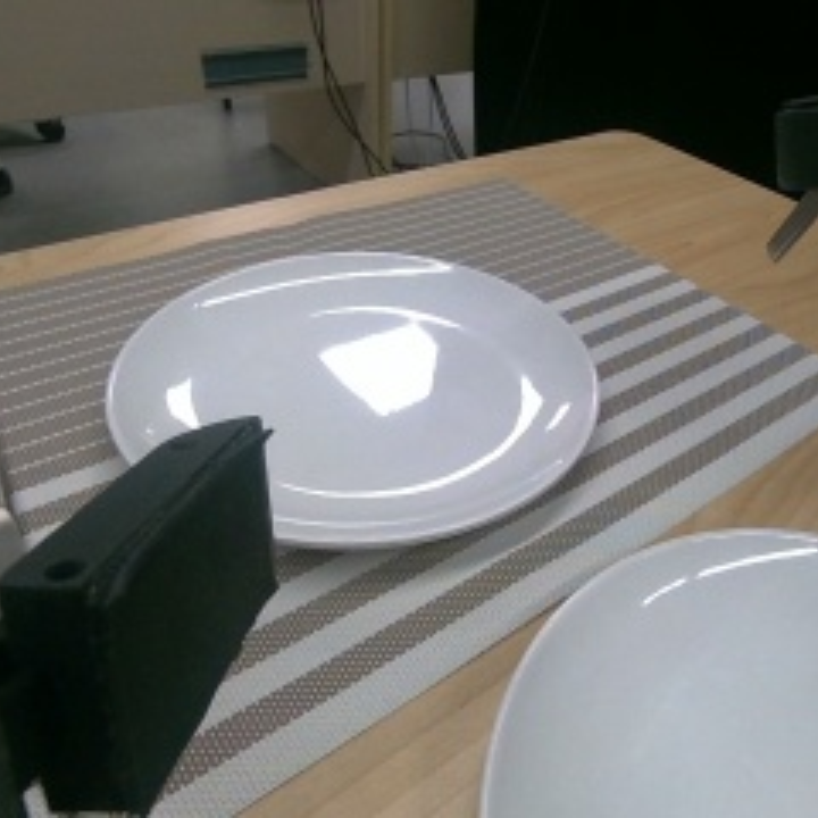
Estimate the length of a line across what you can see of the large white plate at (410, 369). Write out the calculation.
True span ≈ 19.4 cm
Edge pixels: (107, 400), (598, 400)
Apparent span = 598 − 107 = 491 px
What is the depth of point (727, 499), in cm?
30.1
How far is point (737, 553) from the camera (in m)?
0.250
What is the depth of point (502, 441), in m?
0.306
